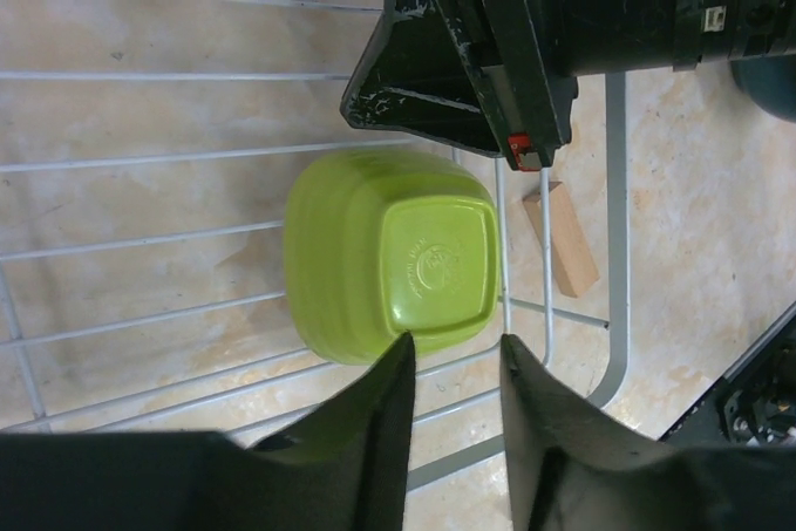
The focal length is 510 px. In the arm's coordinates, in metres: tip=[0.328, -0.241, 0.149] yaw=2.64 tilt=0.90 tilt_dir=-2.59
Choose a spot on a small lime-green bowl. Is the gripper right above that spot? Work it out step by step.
Small lime-green bowl: pixel (393, 266)
Spot straight below the gripper: (381, 315)
Error right in the image ≈ 0.006 m
Error up in the image ≈ 0.019 m
Image right, in the arm's axes = (cos(yaw), sin(yaw)) = (cos(2.64), sin(2.64)) = (-0.877, 0.481)
Image up, in the arm's axes = (-sin(yaw), cos(yaw)) = (-0.481, -0.877)
Move = error right · image right + error up · image up = 0.006 · (-0.877, 0.481) + 0.019 · (-0.481, -0.877) = (-0.014, -0.014) m
Goal = tip + move = (0.328, -0.241) + (-0.014, -0.014) = (0.314, -0.255) m
Length of the move = √((-0.014)² + (-0.014)²) = 0.01980 m
Lined up (within 0.02 m)? 0.01980 < 0.02, so yes
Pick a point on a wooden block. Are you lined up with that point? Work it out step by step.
Wooden block: pixel (576, 270)
Spot straight below the gripper: (381, 315)
Error right in the image ≈ 0.164 m
Error up in the image ≈ 0.004 m
Image right, in the arm's axes = (cos(yaw), sin(yaw)) = (cos(2.64), sin(2.64)) = (-0.877, 0.481)
Image up, in the arm's axes = (-sin(yaw), cos(yaw)) = (-0.481, -0.877)
Move = error right · image right + error up · image up = 0.164 · (-0.877, 0.481) + 0.004 · (-0.481, -0.877) = (-0.146, 0.075) m
Goal = tip + move = (0.328, -0.241) + (-0.146, 0.075) = (0.182, -0.166) m
Length of the move = √((-0.146)² + 0.075²) = 0.164 m
Lined up (within 0.02 m)? 0.164 ≥ 0.02, so no
